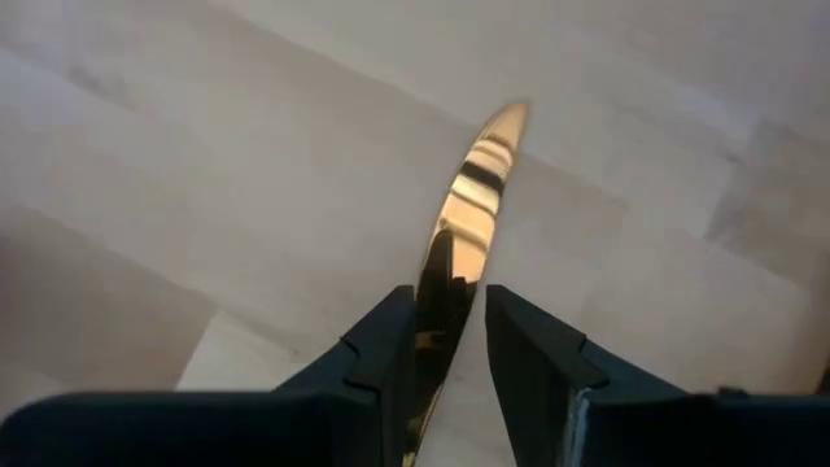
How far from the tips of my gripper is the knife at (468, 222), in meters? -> roughly 0.044 m
